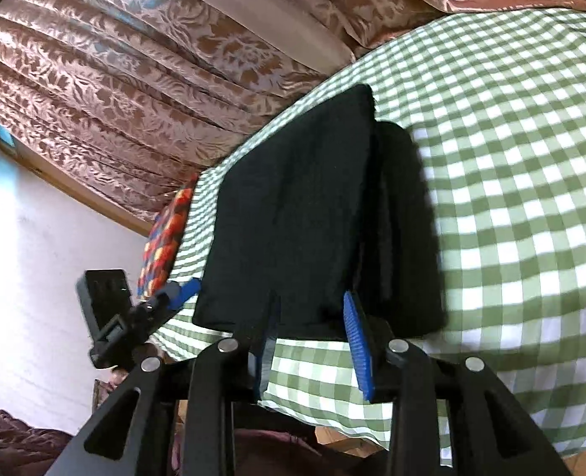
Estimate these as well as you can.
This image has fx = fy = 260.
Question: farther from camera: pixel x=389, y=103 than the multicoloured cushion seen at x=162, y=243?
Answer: No

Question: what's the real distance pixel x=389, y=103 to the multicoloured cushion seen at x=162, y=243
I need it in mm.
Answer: Close to 743mm.

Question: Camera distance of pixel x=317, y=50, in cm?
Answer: The depth is 40.6cm.

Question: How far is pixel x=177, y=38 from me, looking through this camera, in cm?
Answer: That's 36.1cm.

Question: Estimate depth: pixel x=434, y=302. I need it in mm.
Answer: 155mm or so.

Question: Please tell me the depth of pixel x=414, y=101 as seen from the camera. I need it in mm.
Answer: 257mm from the camera.

